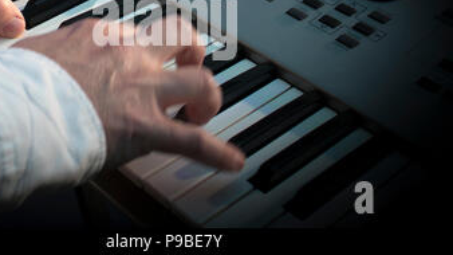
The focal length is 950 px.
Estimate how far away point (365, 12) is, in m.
0.717
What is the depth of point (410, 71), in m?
0.670
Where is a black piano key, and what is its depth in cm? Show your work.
Pixel: (302, 152)
Endpoints: (253, 185), (351, 117)
Size in pixels = sqrt((351 - 253)^2 + (185 - 117)^2) = 119 px
Actual size ≈ 8.0 cm
Depth = focal length * actual size / size in pixels = 950 * 8.0 / 119 = 63.9 cm
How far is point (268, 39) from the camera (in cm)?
70.6
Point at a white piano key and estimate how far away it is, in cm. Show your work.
Pixel: (284, 191)
Endpoints: (209, 227), (369, 133)
Size in pixels = sqrt((369 - 209)^2 + (227 - 133)^2) = 186 px
Actual size ≈ 12.0 cm
Depth = focal length * actual size / size in pixels = 950 * 12.0 / 186 = 61.3 cm
